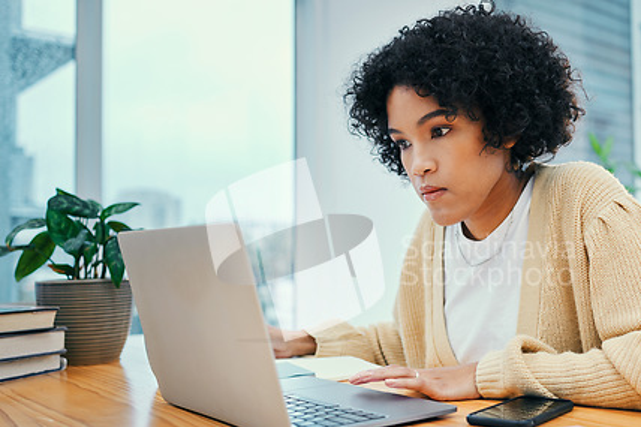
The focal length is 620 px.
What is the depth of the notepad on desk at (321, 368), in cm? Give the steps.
Opposite edges: (277, 367), (381, 367)
Physical size ≈ 19.7 cm
Size in the image = 381 − 277 = 104 px
Distance from the camera = focal length × physical size / size in the image = 620 × 19.7 / 104 = 117.4 cm
